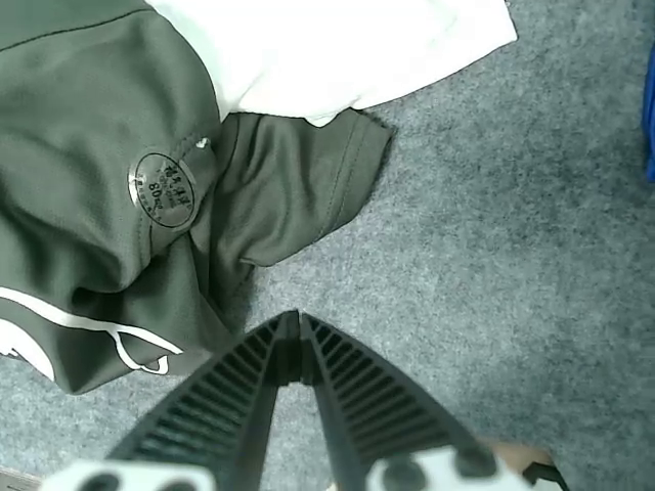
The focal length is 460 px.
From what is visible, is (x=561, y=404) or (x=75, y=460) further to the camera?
(x=75, y=460)

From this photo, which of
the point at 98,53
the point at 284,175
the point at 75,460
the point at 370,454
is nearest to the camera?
the point at 370,454

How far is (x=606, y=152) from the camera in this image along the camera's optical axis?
0.215 metres

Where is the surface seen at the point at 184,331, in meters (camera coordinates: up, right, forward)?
(-0.037, -0.061, 0.199)

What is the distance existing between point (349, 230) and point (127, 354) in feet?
0.384

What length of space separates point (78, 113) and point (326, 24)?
0.109 metres

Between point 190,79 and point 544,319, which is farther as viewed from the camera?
point 544,319

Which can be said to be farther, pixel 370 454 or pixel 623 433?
pixel 623 433

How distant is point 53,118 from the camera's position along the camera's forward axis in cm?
17.9

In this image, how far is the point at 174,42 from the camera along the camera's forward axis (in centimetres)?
18.9

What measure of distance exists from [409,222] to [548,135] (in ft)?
0.247

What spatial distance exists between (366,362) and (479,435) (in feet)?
0.519

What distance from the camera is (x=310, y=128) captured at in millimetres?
225

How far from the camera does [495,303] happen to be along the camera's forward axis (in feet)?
0.745

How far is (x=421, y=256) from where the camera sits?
0.757 ft

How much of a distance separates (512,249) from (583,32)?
104 mm

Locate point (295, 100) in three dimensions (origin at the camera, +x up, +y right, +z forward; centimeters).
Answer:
(6.7, -1.4, 21.3)

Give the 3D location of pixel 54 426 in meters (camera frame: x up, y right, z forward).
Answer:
(-0.106, -0.160, 0.273)

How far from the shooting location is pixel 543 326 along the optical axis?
225mm

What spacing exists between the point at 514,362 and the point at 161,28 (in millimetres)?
220

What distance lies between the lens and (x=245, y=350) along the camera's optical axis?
0.371 ft

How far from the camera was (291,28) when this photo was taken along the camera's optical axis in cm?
20.1

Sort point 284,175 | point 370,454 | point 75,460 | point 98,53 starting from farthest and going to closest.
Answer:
point 75,460 → point 284,175 → point 98,53 → point 370,454
